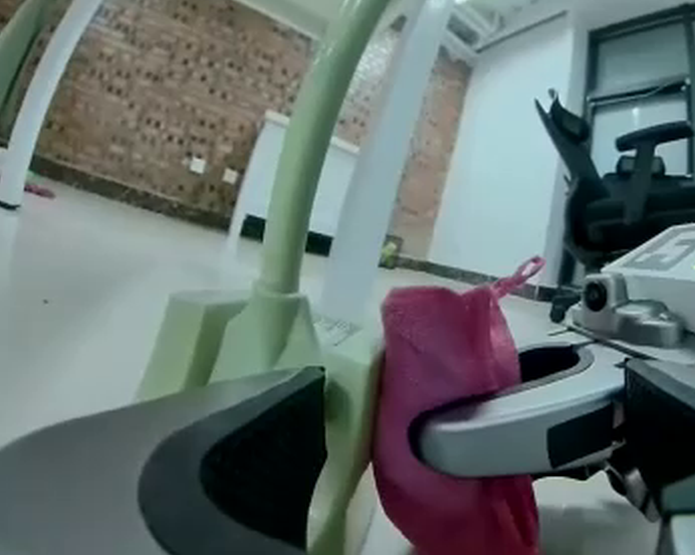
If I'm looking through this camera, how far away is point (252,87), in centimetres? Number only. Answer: 214.9
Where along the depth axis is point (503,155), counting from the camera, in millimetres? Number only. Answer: 2227
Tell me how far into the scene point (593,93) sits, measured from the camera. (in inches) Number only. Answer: 62.5
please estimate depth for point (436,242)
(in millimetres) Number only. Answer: 2925
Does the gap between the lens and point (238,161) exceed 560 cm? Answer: no
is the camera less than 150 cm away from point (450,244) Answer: no
